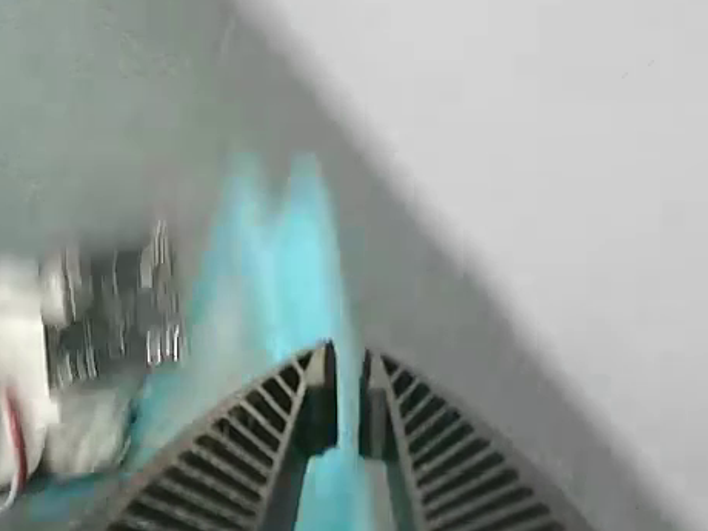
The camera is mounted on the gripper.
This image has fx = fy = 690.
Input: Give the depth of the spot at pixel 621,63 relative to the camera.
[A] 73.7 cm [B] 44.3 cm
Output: B
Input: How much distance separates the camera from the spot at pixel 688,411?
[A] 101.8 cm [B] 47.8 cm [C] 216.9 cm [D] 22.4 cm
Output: B
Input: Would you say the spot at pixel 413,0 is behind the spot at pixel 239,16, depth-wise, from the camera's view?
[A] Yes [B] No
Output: B
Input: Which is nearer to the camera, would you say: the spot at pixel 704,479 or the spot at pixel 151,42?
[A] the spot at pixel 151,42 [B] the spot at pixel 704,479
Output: B
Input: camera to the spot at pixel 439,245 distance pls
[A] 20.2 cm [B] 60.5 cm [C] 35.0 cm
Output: B
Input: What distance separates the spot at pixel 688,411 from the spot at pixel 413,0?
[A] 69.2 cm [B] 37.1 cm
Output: B
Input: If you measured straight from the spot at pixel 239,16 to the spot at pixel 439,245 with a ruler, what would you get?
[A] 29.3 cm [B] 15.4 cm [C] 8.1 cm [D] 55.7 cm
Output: A
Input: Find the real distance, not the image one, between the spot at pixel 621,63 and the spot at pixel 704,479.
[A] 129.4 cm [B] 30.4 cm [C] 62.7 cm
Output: B
